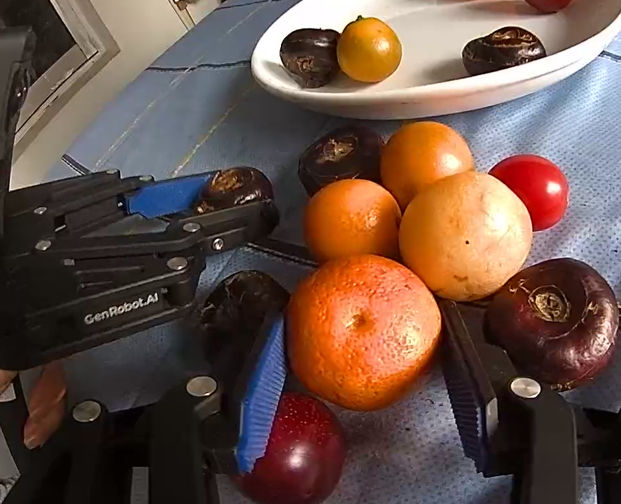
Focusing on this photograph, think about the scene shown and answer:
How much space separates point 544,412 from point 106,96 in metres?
1.424

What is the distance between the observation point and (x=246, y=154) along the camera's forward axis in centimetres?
24.7

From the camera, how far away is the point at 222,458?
70 millimetres

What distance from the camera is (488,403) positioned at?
0.072 meters

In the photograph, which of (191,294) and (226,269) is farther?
(226,269)

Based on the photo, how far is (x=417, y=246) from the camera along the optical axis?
0.115m

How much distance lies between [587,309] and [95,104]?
1.403m

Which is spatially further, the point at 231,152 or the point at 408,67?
the point at 231,152

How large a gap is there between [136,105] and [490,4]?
0.387 meters

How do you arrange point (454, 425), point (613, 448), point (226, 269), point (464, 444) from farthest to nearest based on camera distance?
point (226, 269) → point (454, 425) → point (464, 444) → point (613, 448)

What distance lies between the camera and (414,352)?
0.101 metres

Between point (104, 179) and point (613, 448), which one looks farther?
point (104, 179)

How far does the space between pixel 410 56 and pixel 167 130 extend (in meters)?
0.218

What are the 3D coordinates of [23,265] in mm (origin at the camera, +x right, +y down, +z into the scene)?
(-97, 7, 109)

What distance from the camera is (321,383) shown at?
10.7 centimetres

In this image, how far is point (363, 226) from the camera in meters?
0.133

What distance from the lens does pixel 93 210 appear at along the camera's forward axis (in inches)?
7.04

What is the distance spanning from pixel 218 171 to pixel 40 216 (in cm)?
9.7

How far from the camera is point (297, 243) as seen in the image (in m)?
0.183

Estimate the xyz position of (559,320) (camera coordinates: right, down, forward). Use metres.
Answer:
(0.069, 0.021, 0.095)

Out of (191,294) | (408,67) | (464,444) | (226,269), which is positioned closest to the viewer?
(464,444)

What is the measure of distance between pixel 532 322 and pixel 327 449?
6.8cm

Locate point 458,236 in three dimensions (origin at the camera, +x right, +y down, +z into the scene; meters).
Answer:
(0.041, -0.004, 0.106)
